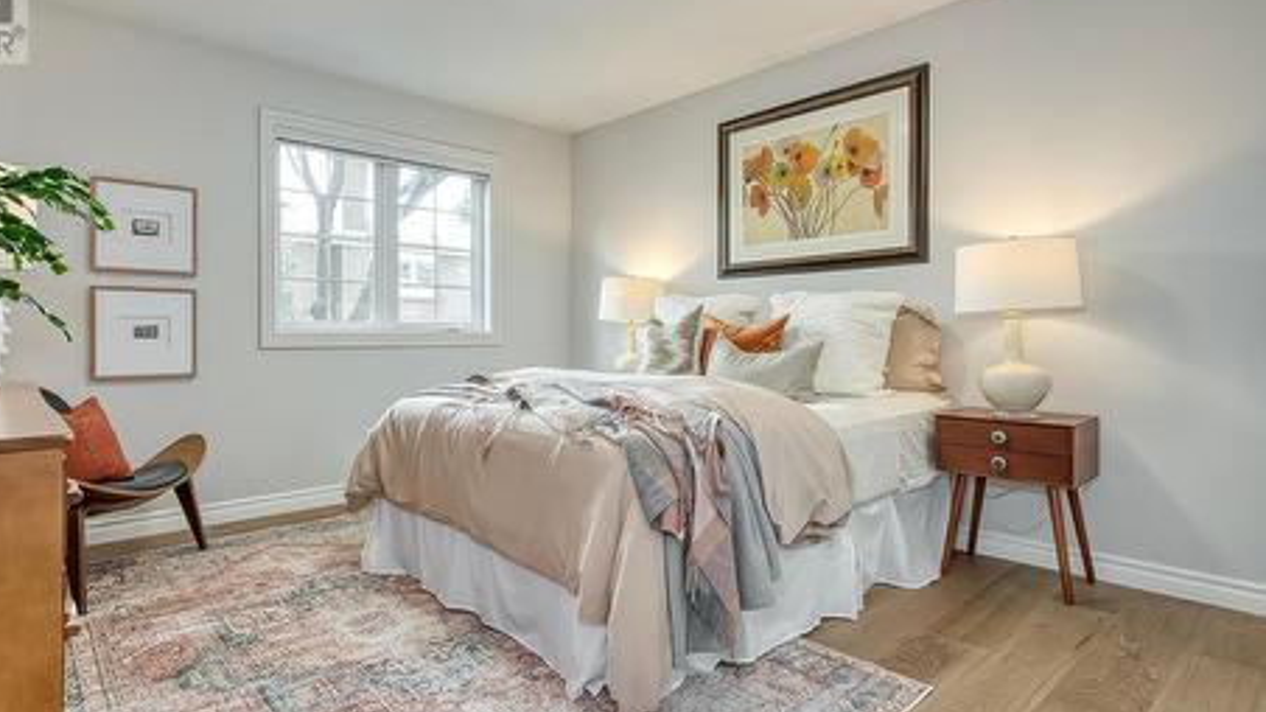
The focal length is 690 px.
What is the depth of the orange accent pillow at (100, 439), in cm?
272.5
